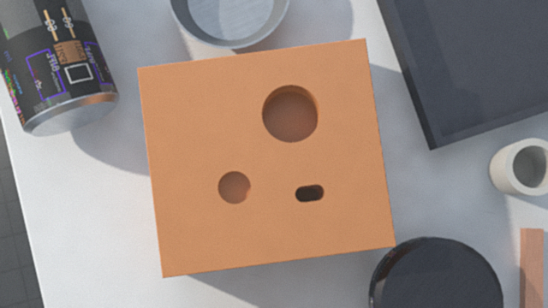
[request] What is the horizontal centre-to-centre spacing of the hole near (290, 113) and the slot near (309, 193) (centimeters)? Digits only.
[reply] 5.1
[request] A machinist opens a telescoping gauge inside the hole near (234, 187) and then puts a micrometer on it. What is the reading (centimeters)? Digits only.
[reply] 2.1
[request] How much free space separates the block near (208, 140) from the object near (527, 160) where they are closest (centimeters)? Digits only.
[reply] 8.0
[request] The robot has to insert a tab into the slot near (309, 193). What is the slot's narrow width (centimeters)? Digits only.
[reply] 1.0
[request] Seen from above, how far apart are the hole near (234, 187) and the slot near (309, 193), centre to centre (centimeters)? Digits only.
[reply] 4.7
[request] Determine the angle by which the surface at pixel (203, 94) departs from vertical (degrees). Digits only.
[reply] 90
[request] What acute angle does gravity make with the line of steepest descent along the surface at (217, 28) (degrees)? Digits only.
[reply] 90
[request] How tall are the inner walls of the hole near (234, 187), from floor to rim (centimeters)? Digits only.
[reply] 1.1
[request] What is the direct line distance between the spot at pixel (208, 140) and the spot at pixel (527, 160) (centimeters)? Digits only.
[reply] 22.4
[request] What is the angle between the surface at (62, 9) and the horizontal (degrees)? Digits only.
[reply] 46
